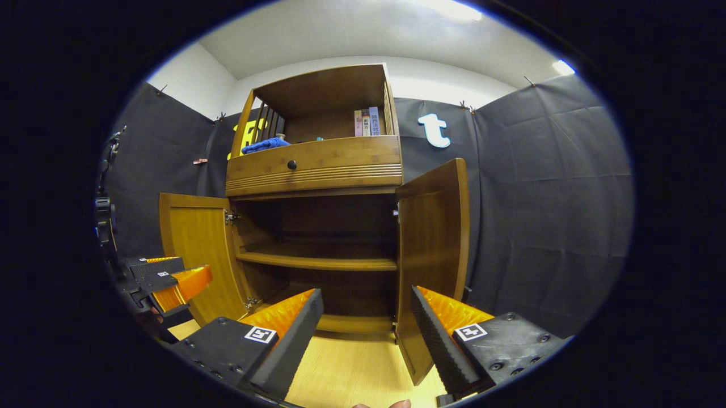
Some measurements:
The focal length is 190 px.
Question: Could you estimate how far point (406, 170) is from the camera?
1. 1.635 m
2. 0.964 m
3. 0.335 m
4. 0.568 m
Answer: 2.

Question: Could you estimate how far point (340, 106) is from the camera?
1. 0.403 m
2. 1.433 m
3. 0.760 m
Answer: 3.

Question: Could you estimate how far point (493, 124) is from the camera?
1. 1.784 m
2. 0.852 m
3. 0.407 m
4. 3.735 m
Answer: 2.

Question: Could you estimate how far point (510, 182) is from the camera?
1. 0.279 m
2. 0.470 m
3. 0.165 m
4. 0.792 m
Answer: 4.

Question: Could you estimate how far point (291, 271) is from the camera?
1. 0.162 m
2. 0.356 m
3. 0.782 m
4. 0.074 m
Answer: 3.

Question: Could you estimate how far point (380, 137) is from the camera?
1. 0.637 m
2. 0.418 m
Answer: 2.

